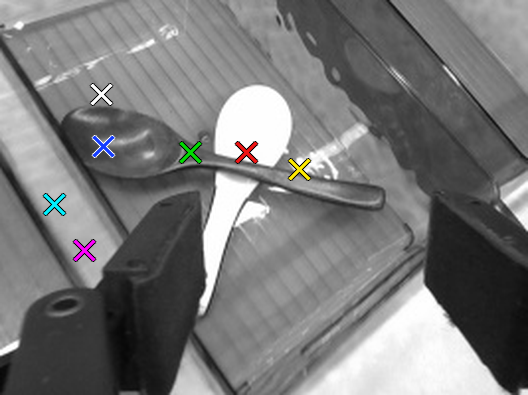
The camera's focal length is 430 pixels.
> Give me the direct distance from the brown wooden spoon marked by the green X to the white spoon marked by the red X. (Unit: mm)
31 millimeters
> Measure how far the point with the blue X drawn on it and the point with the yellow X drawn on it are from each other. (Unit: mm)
114 millimeters
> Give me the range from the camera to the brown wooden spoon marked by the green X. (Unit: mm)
239 millimeters
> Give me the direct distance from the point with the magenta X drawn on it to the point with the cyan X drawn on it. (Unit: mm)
30 millimeters
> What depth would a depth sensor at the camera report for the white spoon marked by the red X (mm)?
247 millimeters
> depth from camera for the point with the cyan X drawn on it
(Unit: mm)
232 millimeters
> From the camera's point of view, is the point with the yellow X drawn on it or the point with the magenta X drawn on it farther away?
The point with the yellow X drawn on it
